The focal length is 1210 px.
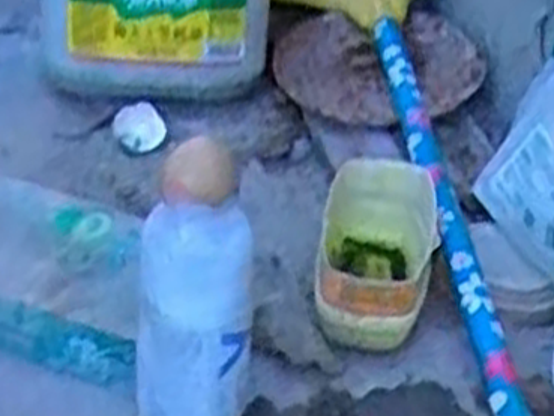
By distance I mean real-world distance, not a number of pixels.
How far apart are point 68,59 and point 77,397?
0.39m

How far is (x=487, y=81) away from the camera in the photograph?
1065mm

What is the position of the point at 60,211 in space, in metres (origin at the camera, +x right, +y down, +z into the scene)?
(-0.167, 0.002, 0.934)

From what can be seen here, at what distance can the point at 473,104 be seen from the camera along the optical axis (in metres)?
1.07

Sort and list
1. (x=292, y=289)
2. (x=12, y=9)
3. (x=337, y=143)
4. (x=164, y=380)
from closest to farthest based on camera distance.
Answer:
(x=164, y=380), (x=292, y=289), (x=337, y=143), (x=12, y=9)

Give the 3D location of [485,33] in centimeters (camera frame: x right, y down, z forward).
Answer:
(18.8, -15.7, 107.8)

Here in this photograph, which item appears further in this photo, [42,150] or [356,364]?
[42,150]

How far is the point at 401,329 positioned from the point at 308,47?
35.5 cm

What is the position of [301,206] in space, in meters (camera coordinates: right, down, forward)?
(0.020, -0.001, 0.987)

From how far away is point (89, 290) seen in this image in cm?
84.8

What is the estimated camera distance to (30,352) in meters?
0.80

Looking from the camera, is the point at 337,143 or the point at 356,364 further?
the point at 337,143

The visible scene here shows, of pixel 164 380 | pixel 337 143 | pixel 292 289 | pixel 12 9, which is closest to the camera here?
pixel 164 380

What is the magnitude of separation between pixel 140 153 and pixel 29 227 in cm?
11.8

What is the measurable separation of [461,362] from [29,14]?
0.61m

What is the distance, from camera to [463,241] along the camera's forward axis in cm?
85.6

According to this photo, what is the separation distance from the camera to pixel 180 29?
1022mm

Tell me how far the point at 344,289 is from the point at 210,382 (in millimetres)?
130

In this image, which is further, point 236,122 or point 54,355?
point 236,122

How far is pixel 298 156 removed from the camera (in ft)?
3.35

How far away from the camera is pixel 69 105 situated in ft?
3.58

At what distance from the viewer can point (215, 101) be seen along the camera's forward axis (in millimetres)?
1073

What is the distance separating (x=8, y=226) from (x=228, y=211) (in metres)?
0.33
